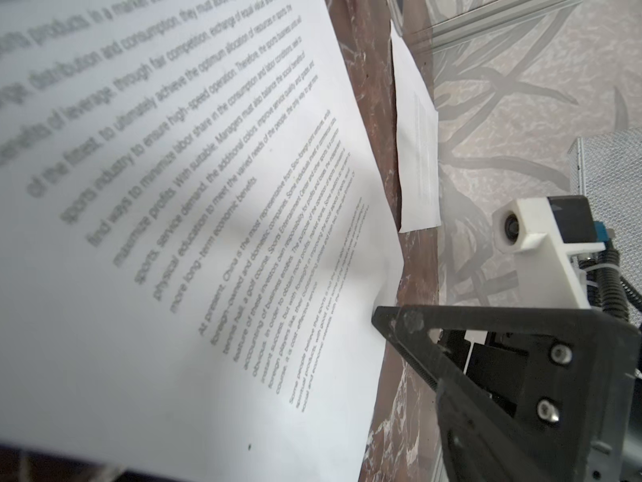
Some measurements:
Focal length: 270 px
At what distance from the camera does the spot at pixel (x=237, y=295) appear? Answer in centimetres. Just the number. 10.6
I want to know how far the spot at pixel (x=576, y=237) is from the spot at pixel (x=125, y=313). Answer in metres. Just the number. 0.223
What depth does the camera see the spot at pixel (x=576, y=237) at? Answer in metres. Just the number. 0.156
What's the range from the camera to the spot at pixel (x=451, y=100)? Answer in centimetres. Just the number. 54.4
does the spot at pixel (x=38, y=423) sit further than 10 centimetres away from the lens Nope.
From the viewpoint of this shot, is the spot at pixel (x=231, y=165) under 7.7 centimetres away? Nope.
